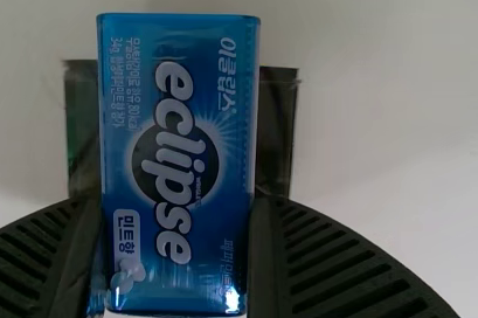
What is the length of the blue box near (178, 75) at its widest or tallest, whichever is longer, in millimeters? 74 mm
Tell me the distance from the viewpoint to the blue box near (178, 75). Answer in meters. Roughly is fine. 0.11 m
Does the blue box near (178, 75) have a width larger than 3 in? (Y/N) N
